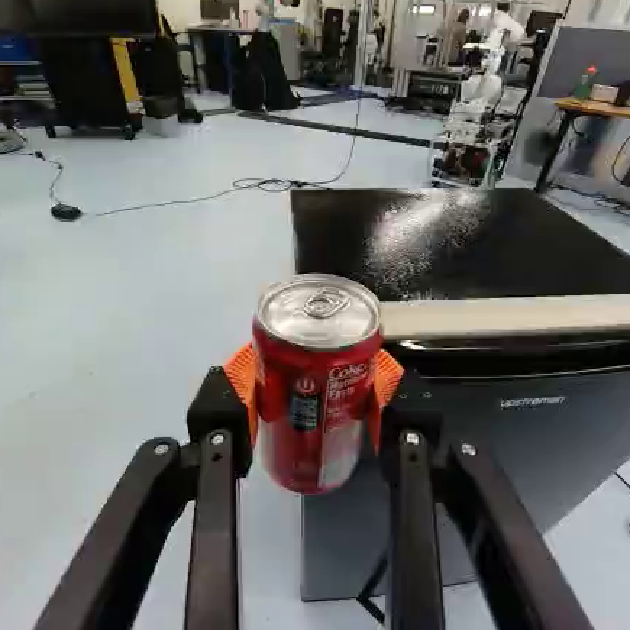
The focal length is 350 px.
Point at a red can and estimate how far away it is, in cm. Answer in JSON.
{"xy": [319, 409], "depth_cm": 16.9}
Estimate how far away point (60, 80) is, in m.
3.334
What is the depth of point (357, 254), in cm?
46.6
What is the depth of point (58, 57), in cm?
319.8
